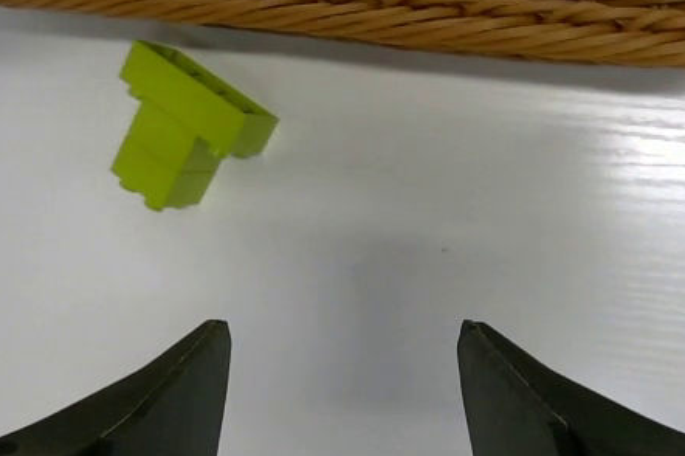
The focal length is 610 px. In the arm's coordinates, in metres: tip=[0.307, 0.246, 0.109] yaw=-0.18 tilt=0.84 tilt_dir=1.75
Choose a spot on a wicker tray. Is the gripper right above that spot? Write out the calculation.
Wicker tray: at (467, 22)
Going straight down, the gripper lands at: (447, 276)
Gap right in the picture ≈ 0.020 m
Gap up in the picture ≈ 0.086 m
Picture right, in the arm's axes = (cos(yaw), sin(yaw)) = (cos(-0.18), sin(-0.18)) = (0.984, -0.179)
Picture up, in the arm's axes = (-sin(yaw), cos(yaw)) = (0.179, 0.984)
Move = gap right · picture right + gap up · picture up = 0.020 · (0.984, -0.179) + 0.086 · (0.179, 0.984) = (0.035, 0.081) m
New position = tip + move = (0.307, 0.246) + (0.035, 0.081) = (0.342, 0.327) m
Distance to move = √(0.035² + 0.081²) = 0.088 m
Lined up (within 0.02 m)? 0.088 ≥ 0.02, so no
